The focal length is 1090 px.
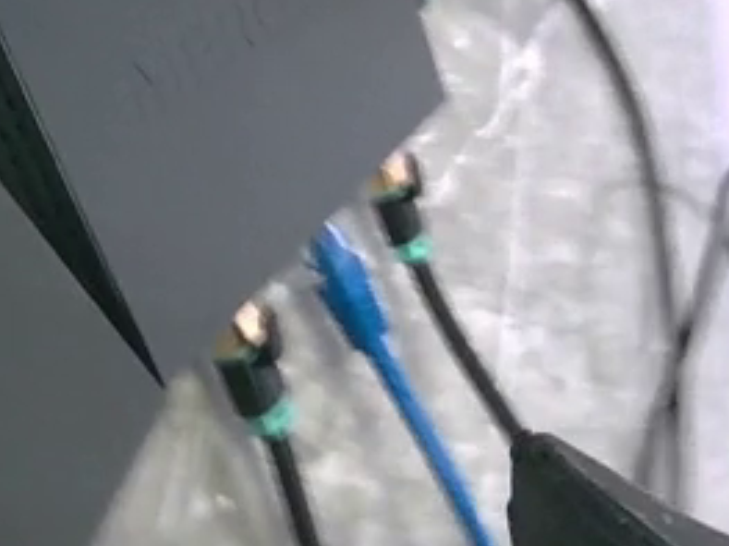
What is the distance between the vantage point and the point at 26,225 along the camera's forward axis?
0.538 ft

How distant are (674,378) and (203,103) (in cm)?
44.3

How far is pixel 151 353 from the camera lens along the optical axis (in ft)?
0.627

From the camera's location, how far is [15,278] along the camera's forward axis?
6.30 inches

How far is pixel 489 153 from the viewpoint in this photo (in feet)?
1.346

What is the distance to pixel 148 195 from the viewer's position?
19.6cm

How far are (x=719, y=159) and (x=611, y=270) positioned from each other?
0.948ft

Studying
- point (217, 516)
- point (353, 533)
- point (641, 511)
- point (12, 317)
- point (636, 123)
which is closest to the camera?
point (641, 511)

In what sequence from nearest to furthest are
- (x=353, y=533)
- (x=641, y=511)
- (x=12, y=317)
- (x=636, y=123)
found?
(x=641, y=511) → (x=12, y=317) → (x=353, y=533) → (x=636, y=123)

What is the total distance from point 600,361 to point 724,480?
24.9cm

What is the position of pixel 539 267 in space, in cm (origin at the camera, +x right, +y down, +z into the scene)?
(6.8, -0.2, 44.2)

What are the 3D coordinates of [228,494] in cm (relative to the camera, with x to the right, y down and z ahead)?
(-3.2, 5.1, 24.8)

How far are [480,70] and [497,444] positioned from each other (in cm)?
13.7

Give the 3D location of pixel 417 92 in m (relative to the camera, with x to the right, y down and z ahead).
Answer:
(0.014, -0.049, 0.300)

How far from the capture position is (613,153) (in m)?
0.553

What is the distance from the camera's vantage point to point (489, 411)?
383mm

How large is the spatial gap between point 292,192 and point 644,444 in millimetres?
359

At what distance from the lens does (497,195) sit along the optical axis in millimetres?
411

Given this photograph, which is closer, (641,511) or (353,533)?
(641,511)

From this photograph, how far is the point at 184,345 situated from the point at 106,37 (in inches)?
2.25

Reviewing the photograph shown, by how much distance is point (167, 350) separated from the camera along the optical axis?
19.5 cm

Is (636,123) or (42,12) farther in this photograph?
(636,123)

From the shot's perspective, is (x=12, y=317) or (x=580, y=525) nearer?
(x=580, y=525)
